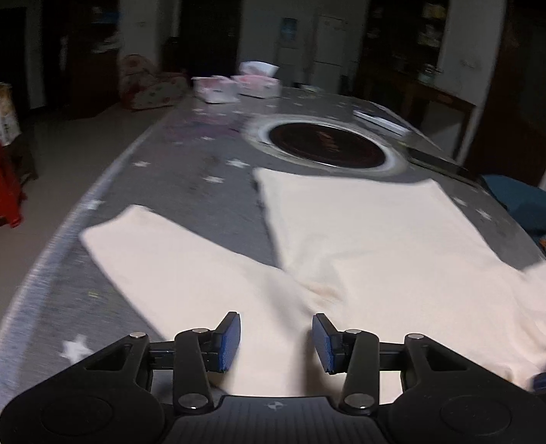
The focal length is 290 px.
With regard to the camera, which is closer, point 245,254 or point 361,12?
point 245,254

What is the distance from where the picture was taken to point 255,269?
0.225 metres

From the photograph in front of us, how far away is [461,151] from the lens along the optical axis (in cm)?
218.8

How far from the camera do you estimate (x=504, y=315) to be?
0.667ft

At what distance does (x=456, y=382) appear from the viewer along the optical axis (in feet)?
0.171

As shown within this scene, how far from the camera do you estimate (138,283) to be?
19.8 cm

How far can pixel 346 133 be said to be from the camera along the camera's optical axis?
23.79 inches

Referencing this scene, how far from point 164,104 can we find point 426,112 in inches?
118.38

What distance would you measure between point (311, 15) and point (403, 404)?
16.920 feet

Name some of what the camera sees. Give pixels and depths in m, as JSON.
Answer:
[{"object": "dark phone", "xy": [440, 162], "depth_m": 0.525}, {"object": "remote", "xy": [381, 120], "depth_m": 0.704}, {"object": "round black cooktop", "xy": [325, 145], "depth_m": 0.514}, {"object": "grey star-patterned table", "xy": [183, 172], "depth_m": 0.364}]

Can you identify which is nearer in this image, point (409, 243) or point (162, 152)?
point (409, 243)

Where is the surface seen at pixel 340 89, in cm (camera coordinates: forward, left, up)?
(429.8, -109.2, 221.7)

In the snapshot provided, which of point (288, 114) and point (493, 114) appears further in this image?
point (493, 114)

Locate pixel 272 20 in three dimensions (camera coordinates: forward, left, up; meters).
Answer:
(3.857, 0.027, 3.336)

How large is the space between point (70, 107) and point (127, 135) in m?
1.532

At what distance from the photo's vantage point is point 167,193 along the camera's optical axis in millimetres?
319

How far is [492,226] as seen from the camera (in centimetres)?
35.9

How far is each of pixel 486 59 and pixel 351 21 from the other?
293.5cm
